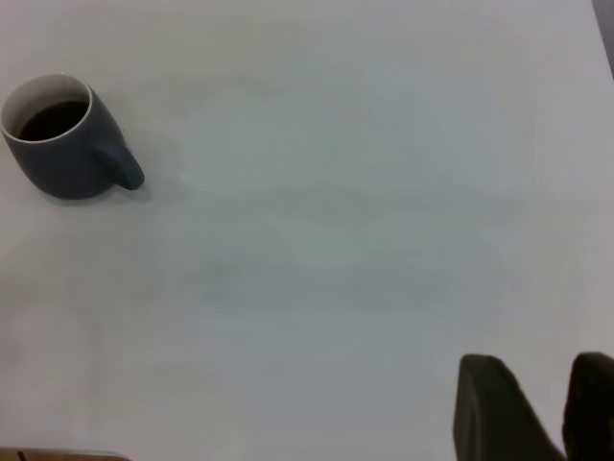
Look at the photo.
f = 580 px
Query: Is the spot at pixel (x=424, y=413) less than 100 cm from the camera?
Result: Yes
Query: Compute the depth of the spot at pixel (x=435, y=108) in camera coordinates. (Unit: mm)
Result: ~622 mm
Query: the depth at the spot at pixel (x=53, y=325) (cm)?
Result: ~51 cm
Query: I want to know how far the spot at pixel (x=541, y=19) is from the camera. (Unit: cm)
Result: ~69 cm
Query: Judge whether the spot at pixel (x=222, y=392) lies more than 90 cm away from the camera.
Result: No
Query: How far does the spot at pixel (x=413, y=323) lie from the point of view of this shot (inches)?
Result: ~20 in
